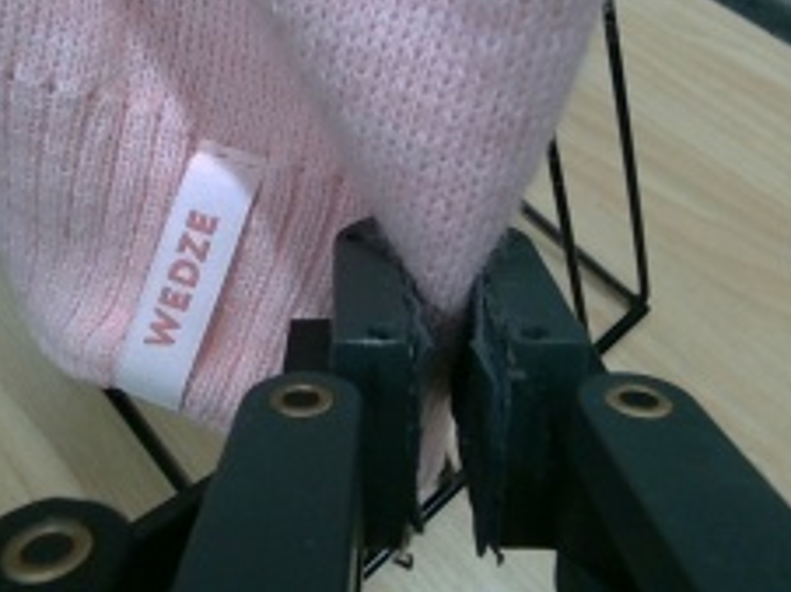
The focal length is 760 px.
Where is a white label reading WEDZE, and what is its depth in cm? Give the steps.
Position in the image: (208, 215)
Edges: (155, 262), (221, 286)
Span in pixels = √((221 - 155)² + (286 - 262)²) = 70 px
Physical span ≈ 1.2 cm
Depth = focal length · physical span / span in pixels = 760 · 1.2 / 70 = 13.0 cm
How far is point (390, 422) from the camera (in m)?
0.08
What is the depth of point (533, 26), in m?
0.08
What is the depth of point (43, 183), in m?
0.12
